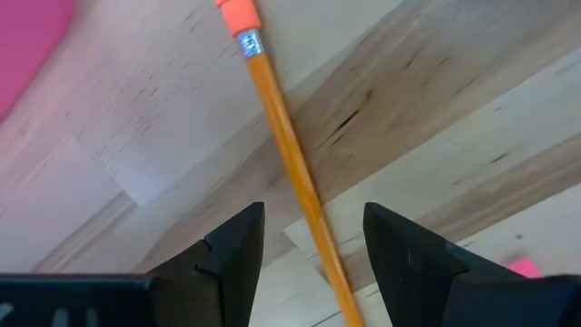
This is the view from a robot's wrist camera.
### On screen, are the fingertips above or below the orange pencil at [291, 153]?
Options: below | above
below

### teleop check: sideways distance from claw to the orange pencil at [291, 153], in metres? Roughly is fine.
0.01 metres to the left

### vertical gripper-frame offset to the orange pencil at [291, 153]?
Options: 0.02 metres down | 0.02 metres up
0.02 metres up

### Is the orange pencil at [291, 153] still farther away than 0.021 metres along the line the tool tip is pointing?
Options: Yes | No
No

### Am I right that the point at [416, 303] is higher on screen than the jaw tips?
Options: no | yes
no

